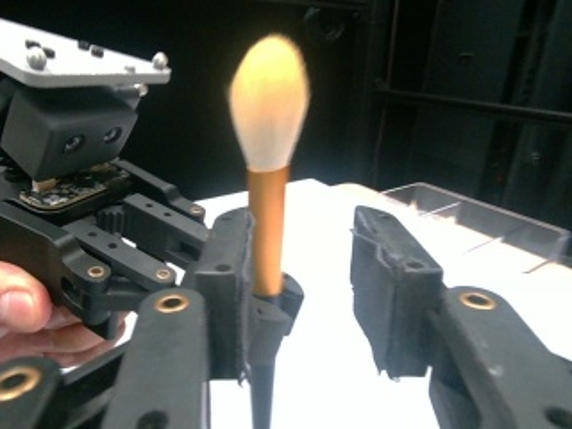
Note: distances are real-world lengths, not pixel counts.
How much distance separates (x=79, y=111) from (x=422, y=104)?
4.241 ft

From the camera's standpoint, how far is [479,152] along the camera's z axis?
1.466 metres

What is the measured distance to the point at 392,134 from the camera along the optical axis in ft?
5.191

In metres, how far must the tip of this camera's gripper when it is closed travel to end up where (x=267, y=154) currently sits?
0.026

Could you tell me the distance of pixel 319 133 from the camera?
1.460 metres

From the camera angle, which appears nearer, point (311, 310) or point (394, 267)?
point (394, 267)

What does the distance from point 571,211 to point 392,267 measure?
1.929 m

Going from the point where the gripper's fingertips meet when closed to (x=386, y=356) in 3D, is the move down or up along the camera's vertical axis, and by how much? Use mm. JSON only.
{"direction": "down", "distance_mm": 21}

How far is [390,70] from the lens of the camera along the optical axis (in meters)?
1.514

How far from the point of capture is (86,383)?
0.062 meters

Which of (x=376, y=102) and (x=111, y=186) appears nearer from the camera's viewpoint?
(x=111, y=186)

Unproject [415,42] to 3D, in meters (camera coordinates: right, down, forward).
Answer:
(0.475, -0.635, 1.443)

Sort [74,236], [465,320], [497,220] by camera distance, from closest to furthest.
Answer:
[465,320] → [74,236] → [497,220]

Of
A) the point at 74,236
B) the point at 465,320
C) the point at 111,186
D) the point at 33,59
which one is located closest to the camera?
the point at 465,320

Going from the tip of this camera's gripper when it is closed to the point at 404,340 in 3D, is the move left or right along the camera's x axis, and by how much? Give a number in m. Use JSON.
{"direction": "right", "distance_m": 0.019}

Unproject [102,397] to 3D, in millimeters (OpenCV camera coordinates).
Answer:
(-30, 30, 62)

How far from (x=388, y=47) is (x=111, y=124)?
150.3 centimetres

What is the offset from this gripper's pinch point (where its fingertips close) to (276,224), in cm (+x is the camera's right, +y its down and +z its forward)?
(-0.7, -0.3, 1.2)

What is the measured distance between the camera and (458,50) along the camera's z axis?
143.7 cm

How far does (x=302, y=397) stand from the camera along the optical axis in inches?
10.26

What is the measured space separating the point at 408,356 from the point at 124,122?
153 millimetres

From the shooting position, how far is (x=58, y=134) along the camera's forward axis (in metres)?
0.143

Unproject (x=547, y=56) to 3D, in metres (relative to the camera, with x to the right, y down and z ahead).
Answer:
(0.900, -0.545, 1.367)

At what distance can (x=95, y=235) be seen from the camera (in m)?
0.150

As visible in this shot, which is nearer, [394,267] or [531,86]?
[394,267]

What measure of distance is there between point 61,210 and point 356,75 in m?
1.417

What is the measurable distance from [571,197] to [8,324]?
193.8 centimetres
